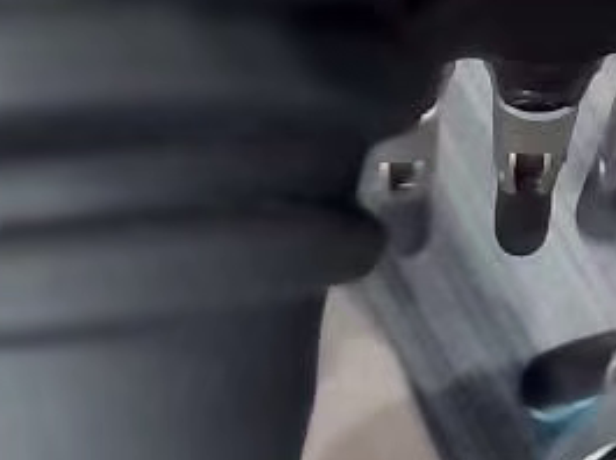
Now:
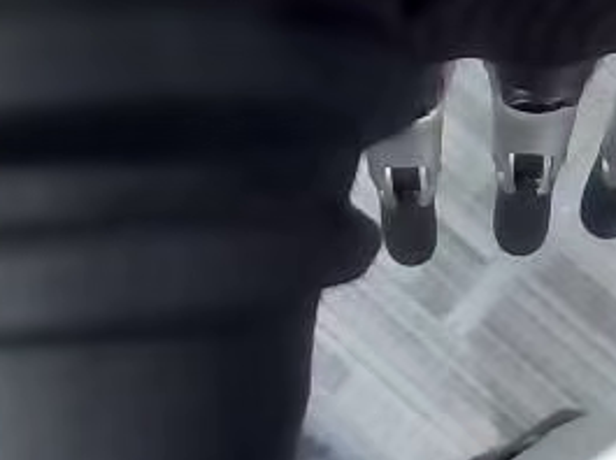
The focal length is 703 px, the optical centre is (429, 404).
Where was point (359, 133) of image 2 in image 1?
on the gripper
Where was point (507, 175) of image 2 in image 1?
on the gripper
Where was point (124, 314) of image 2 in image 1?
on the gripper
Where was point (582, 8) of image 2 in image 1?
on the gripper
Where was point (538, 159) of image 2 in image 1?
on the gripper
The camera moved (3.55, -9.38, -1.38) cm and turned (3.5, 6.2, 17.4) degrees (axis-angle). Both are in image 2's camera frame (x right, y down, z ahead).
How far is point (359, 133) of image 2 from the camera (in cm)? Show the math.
Match in image 1: it moves with the camera, so can't triangulate
Depth by eye ≈ 6.1 cm
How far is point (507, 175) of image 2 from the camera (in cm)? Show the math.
Match in image 1: it moves with the camera, so can't triangulate
Depth by eye ≈ 16.9 cm
